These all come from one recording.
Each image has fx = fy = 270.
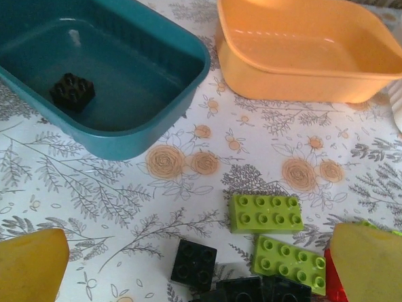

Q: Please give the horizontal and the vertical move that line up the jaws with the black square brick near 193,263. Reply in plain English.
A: The horizontal and vertical correction to target the black square brick near 193,263 is 0.002 metres to the left and 0.103 metres down.
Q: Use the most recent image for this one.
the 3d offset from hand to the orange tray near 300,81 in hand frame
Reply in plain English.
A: Relative to the gripper's fingertips, the orange tray near 300,81 is positioned 0.119 metres to the right, 0.003 metres up and 0.233 metres forward.
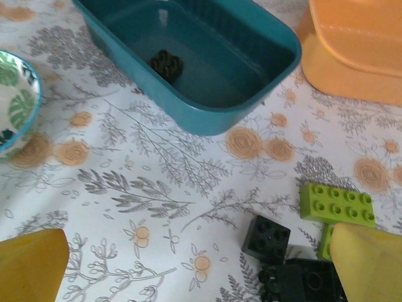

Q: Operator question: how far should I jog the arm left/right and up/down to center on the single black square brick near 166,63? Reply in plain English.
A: To aim the arm at the single black square brick near 166,63, jog it 0.034 metres to the left and 0.022 metres up.
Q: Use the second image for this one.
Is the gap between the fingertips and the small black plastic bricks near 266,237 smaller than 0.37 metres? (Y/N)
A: Y
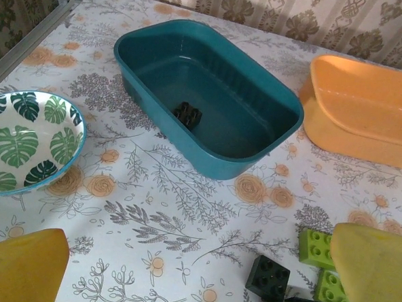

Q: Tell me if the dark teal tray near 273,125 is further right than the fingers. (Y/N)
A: Y
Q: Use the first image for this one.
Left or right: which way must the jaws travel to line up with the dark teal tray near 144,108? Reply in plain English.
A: The side of the gripper that the dark teal tray near 144,108 is on is the left.
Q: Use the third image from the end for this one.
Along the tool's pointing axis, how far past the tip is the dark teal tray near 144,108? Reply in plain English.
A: The forward offset of the dark teal tray near 144,108 from the gripper's fingertips along the tool axis is 0.217 metres.
